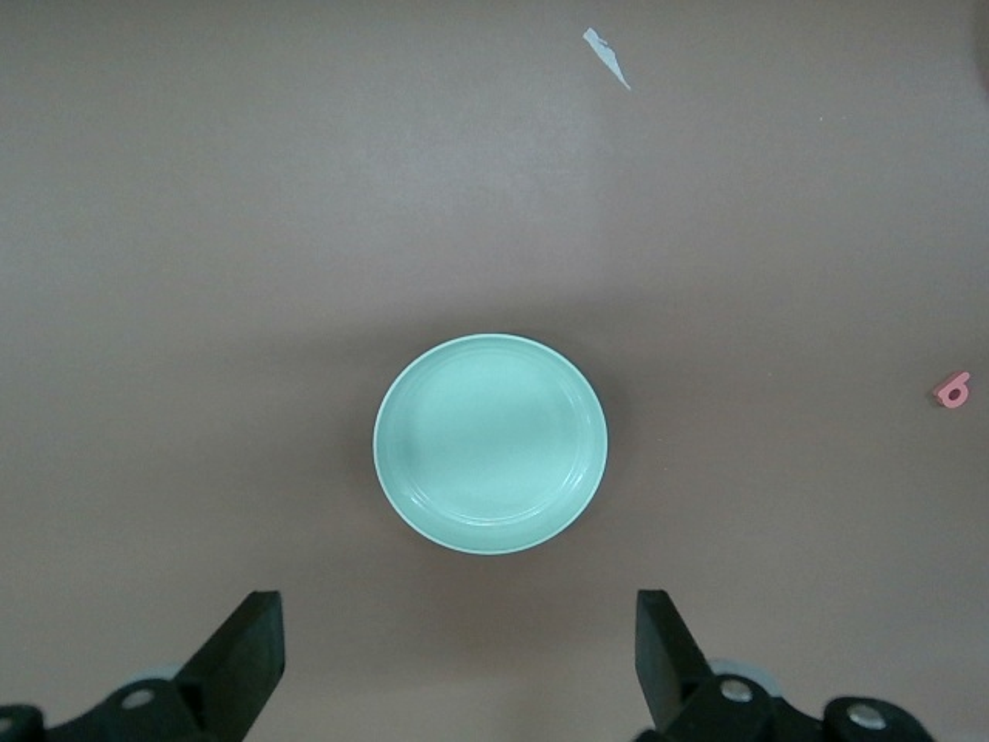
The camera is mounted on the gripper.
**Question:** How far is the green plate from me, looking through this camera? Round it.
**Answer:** 52 centimeters

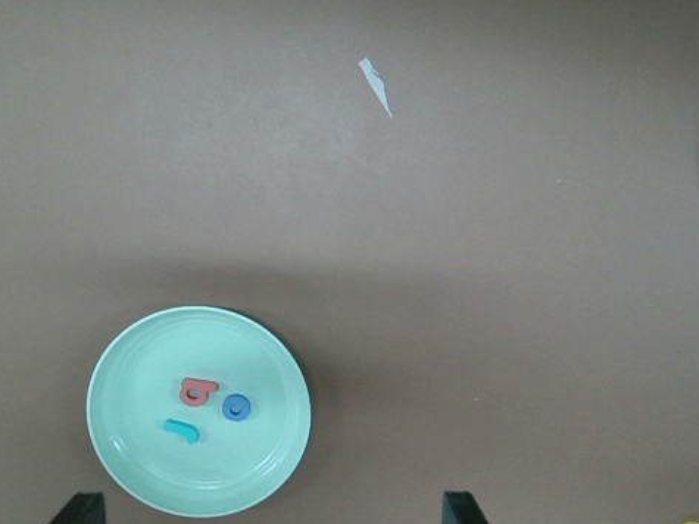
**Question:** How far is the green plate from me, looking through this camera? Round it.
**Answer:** 53 centimeters

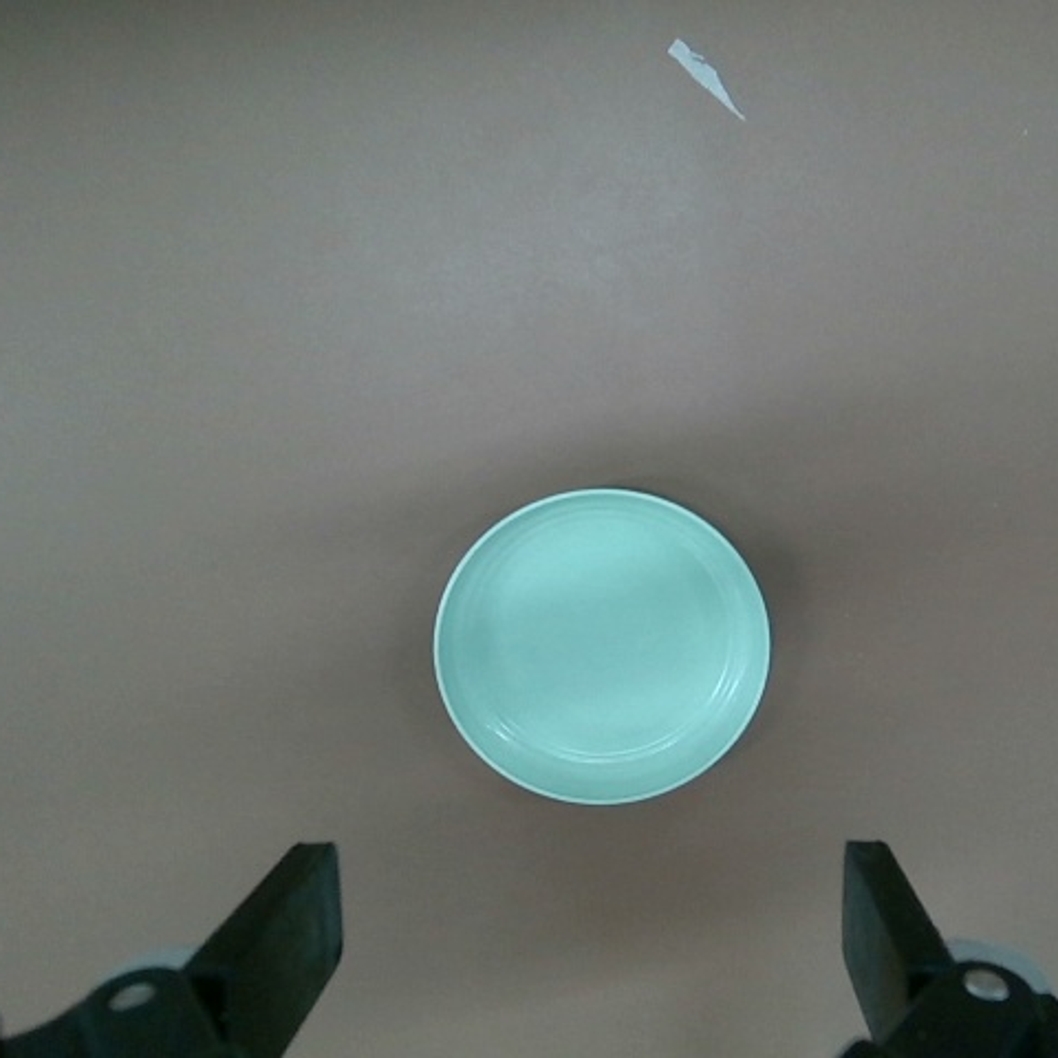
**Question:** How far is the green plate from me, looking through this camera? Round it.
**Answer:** 52 centimeters

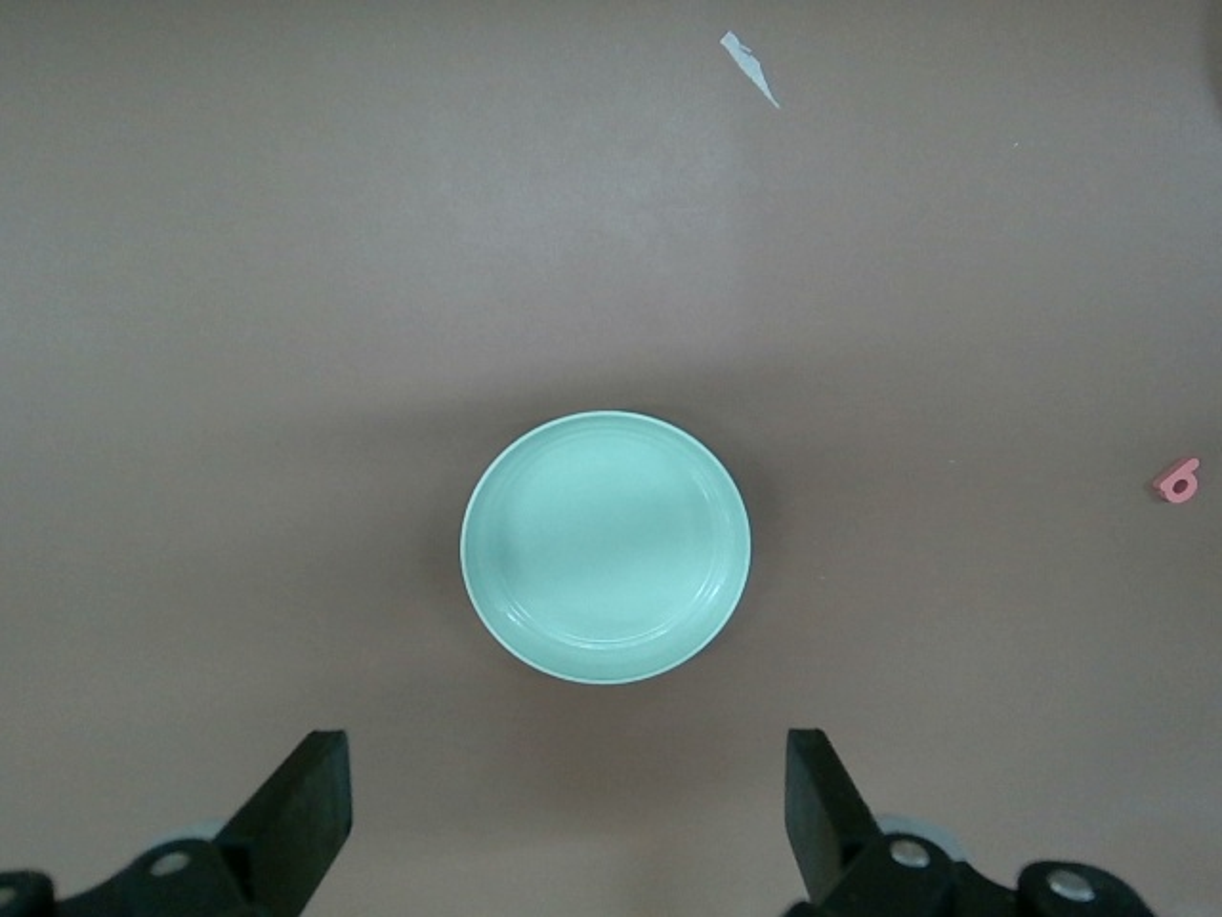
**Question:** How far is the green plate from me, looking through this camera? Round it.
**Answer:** 52 centimeters

